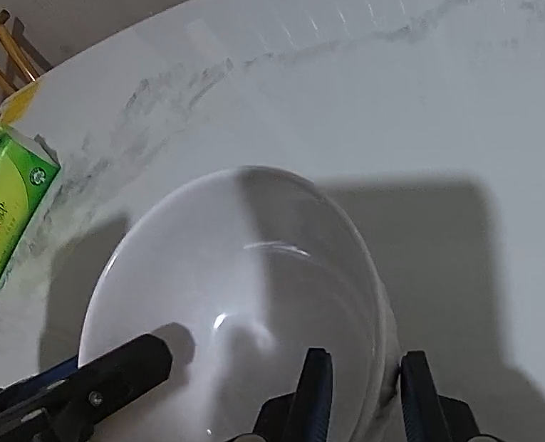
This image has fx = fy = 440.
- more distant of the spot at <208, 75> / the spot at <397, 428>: spot at <208, 75>
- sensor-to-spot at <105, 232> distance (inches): 11.1
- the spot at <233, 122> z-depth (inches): 10.2
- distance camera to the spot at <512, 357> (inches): 5.0
